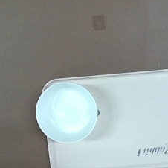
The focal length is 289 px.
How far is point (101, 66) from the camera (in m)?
0.597
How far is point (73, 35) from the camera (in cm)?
58.7
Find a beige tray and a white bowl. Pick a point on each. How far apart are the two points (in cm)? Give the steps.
Beige tray: at (145, 123), depth: about 61.5 cm
White bowl: at (65, 111), depth: about 59.3 cm
Gap across the image: about 17.1 cm
Depth gap = 61.5 - 59.3 = 2.2 cm
Distance = sqrt(gap across the image^2 + depth gap^2) = sqrt(17.1^2 + 2.2^2) = 17.2 cm
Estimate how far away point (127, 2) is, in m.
0.578
